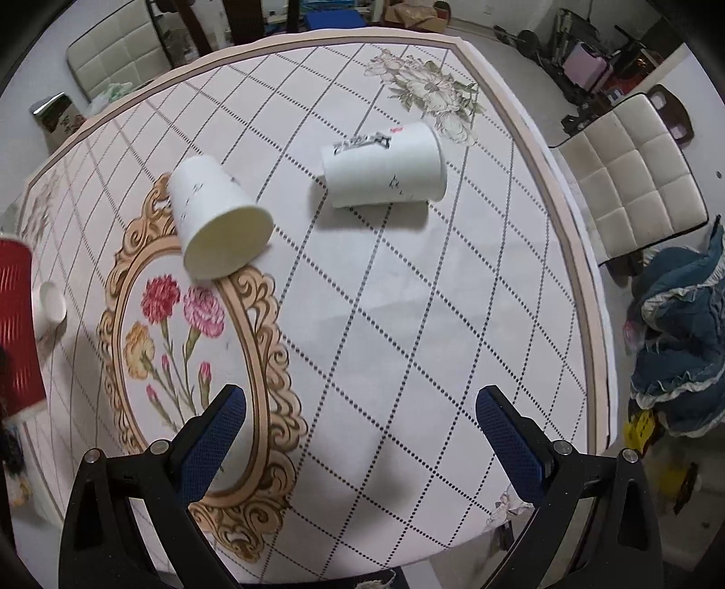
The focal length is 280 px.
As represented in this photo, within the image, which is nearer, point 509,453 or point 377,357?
point 509,453

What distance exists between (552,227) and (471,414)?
9.02 inches

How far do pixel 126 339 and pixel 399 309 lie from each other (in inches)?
10.52

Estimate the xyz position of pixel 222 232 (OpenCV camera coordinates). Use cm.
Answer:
(-9.4, -5.2, 17.0)

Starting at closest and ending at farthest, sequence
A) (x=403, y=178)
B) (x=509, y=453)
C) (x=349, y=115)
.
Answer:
(x=509, y=453), (x=403, y=178), (x=349, y=115)

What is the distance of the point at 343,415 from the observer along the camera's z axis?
0.217 meters

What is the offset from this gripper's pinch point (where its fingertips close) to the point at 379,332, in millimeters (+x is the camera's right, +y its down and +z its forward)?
(15, -17, 99)

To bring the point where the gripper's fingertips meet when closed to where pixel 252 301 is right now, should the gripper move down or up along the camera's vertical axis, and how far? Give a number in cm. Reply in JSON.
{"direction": "up", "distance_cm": 4.2}

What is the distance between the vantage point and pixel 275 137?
0.789 feet

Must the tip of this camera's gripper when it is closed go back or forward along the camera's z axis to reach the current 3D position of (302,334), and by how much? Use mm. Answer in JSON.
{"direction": "forward", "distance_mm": 93}

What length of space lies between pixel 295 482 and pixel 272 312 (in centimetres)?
15.0

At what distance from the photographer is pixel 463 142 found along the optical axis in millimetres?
260

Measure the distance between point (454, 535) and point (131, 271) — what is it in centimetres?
43.3

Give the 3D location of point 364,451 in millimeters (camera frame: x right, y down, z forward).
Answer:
(4, 121, 215)

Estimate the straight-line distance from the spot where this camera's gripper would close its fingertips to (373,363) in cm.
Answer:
9.6

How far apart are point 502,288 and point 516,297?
1.9 cm

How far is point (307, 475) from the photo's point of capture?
20.8 centimetres

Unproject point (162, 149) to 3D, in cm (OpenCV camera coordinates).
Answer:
(-23.3, -18.7, 22.9)

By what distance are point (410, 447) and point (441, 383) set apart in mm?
63

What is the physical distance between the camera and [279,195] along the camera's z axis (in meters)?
0.234

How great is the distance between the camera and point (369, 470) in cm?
21.3

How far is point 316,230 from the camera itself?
23.3 cm

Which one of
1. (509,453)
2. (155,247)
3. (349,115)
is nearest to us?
(509,453)

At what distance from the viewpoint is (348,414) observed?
8.57 inches

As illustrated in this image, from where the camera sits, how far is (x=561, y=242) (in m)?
0.257

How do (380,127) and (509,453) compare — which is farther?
(380,127)

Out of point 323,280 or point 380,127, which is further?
point 380,127
